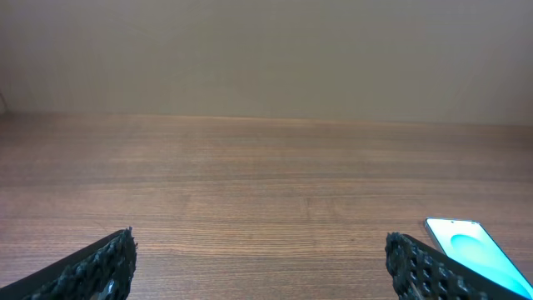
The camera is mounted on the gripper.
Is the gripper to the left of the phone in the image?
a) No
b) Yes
b) Yes
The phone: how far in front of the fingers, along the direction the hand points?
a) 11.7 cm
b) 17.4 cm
b) 17.4 cm
